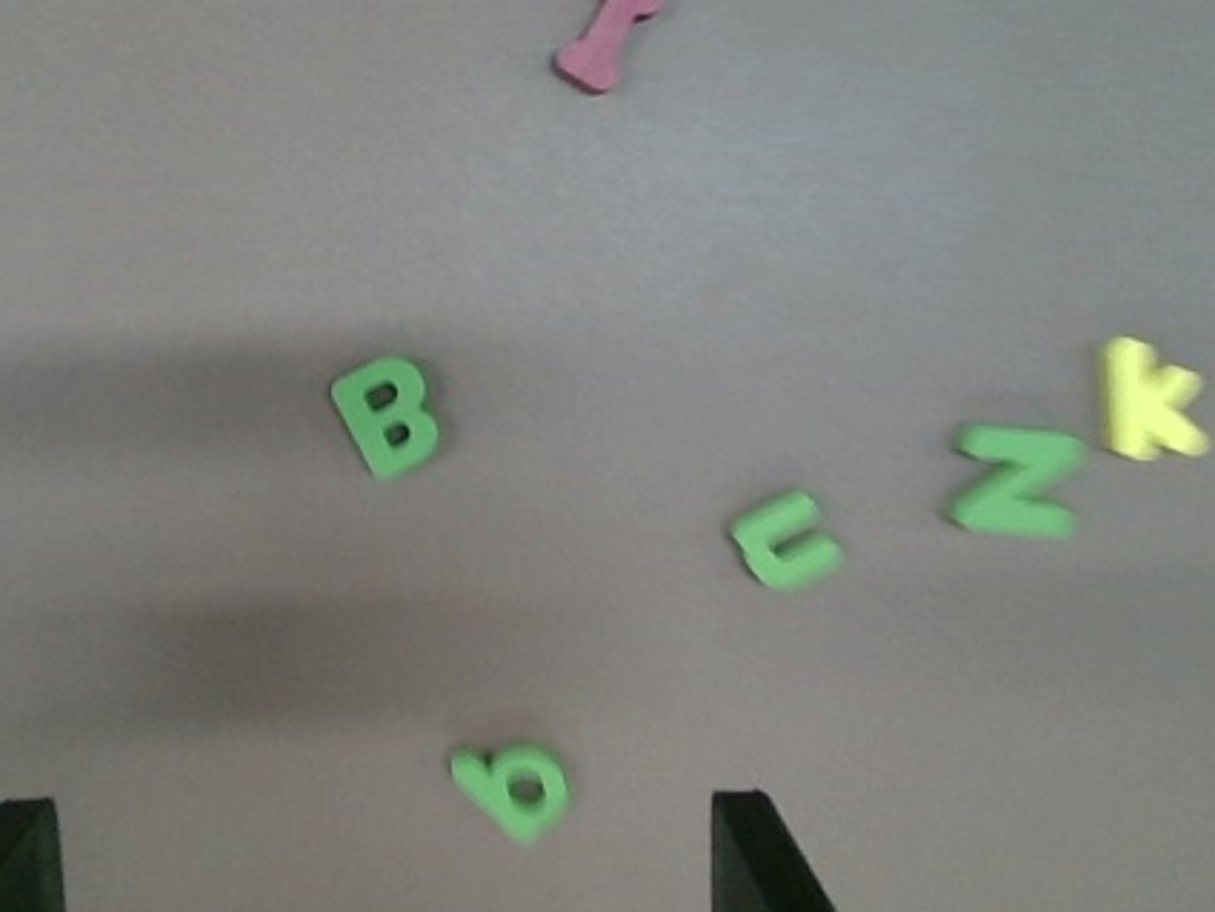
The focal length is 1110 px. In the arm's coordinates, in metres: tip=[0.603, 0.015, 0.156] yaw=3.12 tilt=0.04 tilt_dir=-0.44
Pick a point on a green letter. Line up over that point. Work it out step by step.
Green letter: at (381, 395)
Where the gripper would land: (440, 560)
Gap right in the image ≈ -0.016 m
Gap up in the image ≈ 0.048 m
Image right, in the arm's axes = (cos(yaw), sin(yaw)) = (cos(3.12), sin(3.12)) = (-1.000, 0.022)
Image up, in the arm's axes = (-sin(yaw), cos(yaw)) = (-0.022, -1.000)
Move = gap right * image right + gap up * image up = -0.016 * (-1.000, 0.022) + 0.048 * (-0.022, -1.000) = (0.015, -0.048) m
New position = tip + move = (0.603, 0.015) + (0.015, -0.048) = (0.618, -0.033) m
Length of the move = sqrt(0.015^2 + (-0.048)^2) = 0.050 m
Lined up before moving (within 0.02 m)? 0.050 >= 0.02, so no
